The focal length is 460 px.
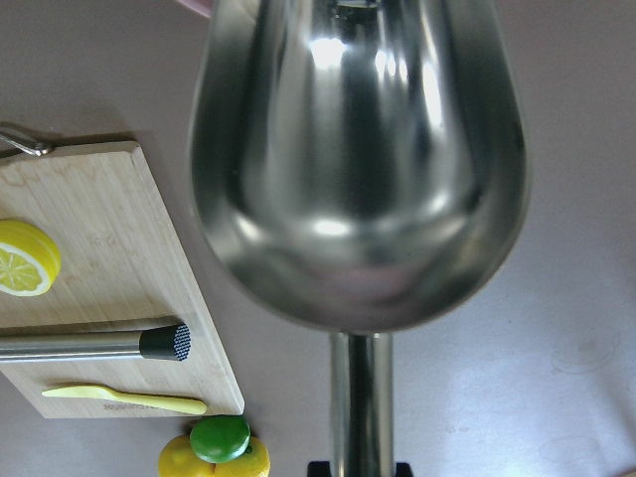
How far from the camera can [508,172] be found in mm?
183

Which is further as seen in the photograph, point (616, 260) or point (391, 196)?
point (616, 260)

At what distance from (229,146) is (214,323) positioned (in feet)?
1.084

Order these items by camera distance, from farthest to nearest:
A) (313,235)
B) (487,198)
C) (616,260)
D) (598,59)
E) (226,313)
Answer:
(226,313) > (616,260) > (598,59) > (487,198) > (313,235)

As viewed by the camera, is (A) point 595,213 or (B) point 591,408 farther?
(B) point 591,408

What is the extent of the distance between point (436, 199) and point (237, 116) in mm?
59

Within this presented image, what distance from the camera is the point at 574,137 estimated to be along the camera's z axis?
0.297 metres

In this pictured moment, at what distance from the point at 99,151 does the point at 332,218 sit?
245 mm

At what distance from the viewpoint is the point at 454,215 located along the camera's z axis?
12.7 centimetres

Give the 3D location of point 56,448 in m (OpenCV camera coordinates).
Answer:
(-0.349, 0.281, 0.606)

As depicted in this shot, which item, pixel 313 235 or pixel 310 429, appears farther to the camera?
pixel 310 429

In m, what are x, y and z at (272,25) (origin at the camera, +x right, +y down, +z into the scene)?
(-0.013, -0.060, 0.130)

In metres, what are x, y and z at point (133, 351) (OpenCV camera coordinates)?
(-0.160, 0.099, 0.396)

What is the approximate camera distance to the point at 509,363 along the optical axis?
0.449 m

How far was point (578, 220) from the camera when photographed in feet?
1.108

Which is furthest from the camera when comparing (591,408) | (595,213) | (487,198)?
(591,408)

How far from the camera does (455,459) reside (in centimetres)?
57.9

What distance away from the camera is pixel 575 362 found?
1.453ft

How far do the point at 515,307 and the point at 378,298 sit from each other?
32.2cm

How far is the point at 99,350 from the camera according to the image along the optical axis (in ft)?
1.312

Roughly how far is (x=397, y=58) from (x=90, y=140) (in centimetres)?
25.7

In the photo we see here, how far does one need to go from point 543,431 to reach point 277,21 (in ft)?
1.833

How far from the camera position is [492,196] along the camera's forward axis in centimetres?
14.8
